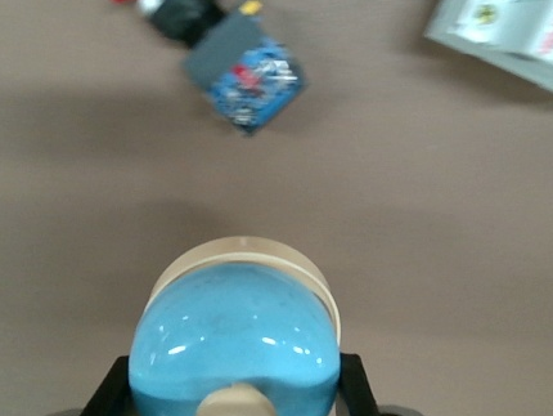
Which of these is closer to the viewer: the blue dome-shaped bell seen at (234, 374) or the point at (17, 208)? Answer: The blue dome-shaped bell seen at (234, 374).
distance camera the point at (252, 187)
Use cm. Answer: Approx. 22.9 cm.
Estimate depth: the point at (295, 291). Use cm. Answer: Approx. 13.2 cm.
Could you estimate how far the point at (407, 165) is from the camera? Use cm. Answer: Approx. 22.6 cm.
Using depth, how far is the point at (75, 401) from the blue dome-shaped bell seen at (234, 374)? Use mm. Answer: Approx. 189 mm.
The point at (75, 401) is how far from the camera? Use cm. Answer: Approx. 26.8 cm.
